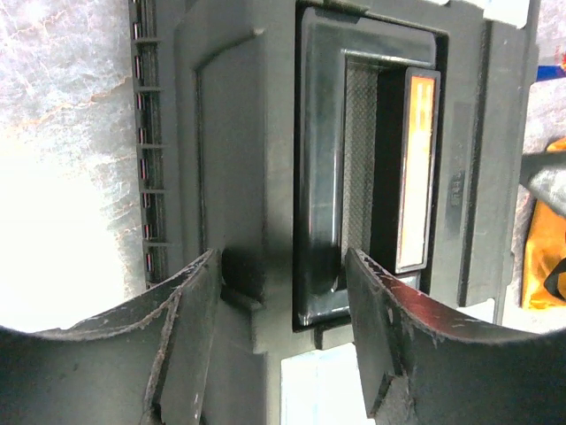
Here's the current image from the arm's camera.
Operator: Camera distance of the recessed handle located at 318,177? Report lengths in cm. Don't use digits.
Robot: Fourteen centimetres.
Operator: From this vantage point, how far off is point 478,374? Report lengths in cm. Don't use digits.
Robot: Five centimetres.
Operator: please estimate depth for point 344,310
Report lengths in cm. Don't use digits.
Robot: Fifteen centimetres.
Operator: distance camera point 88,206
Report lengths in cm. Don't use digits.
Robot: Twenty-eight centimetres.
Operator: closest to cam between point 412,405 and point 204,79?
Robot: Point 412,405.
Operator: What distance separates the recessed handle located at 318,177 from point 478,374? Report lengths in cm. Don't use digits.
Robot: Nine centimetres.
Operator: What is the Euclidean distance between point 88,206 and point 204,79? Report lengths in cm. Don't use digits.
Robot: Nineteen centimetres.
